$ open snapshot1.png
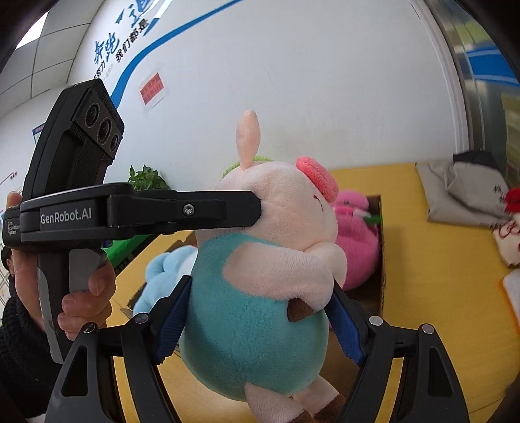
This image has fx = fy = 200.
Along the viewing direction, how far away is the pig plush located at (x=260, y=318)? It's about 8.0 cm away.
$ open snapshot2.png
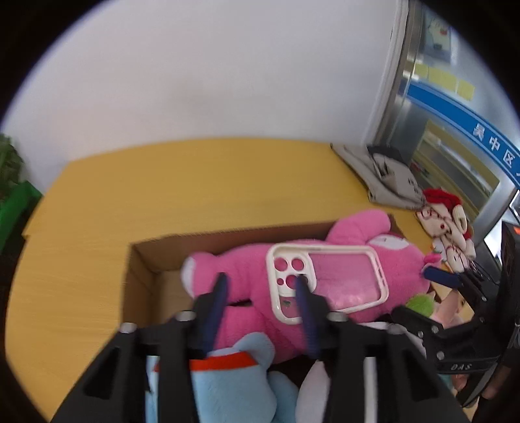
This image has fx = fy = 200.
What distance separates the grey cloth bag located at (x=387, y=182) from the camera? I'd estimate 53.3 cm.
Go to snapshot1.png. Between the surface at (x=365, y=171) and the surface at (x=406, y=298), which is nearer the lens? The surface at (x=406, y=298).
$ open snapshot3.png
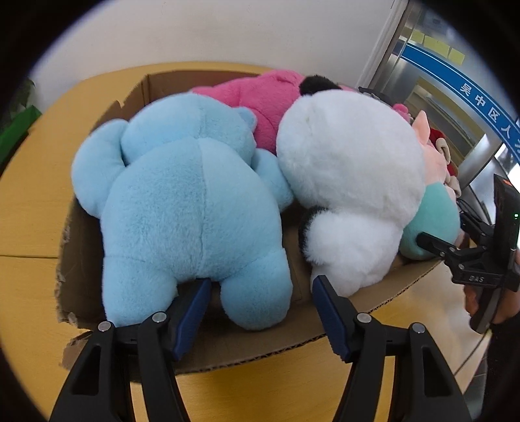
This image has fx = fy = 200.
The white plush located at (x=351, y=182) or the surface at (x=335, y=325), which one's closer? Pretty sure it's the surface at (x=335, y=325).
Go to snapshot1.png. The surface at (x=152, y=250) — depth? The surface at (x=152, y=250) sits about 72.0 cm away.
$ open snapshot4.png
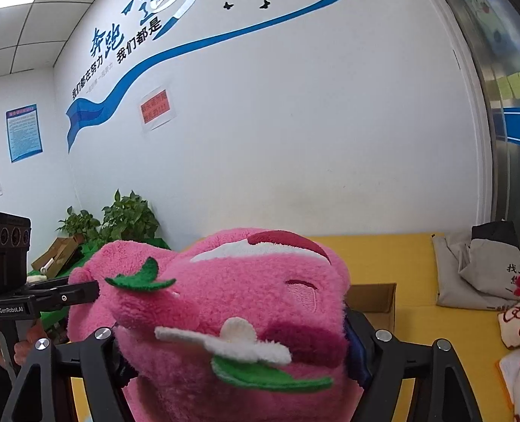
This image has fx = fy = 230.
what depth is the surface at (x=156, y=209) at Its depth is about 130.9 cm.
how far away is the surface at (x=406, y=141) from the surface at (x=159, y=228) Close to 137.3 cm.
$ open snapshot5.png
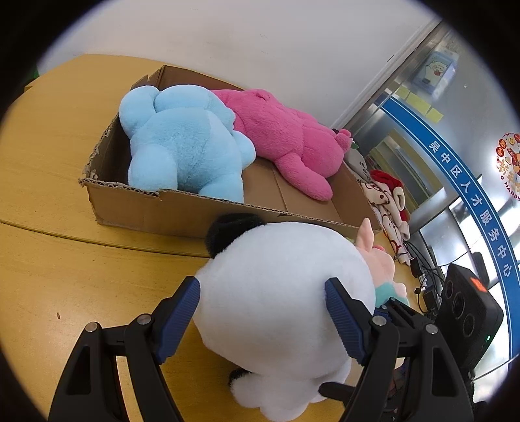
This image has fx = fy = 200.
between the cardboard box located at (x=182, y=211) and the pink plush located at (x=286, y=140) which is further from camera That would be the pink plush.
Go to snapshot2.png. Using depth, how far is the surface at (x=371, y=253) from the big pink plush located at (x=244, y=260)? Straight line: 16.9 cm.
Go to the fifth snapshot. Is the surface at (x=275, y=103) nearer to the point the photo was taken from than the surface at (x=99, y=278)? No
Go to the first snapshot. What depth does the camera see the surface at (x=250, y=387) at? Around 7.3 cm.
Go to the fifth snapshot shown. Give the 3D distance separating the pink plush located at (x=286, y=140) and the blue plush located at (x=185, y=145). About 22.7 cm.
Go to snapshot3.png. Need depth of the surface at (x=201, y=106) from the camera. Roughly 12.1 cm from the viewpoint.
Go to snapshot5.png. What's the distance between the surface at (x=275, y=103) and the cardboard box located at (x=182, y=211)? It's about 28.4 cm.
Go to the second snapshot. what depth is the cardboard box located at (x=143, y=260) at 25.9 cm, roughly.
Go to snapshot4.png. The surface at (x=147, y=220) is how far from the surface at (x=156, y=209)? roughly 8.8 cm
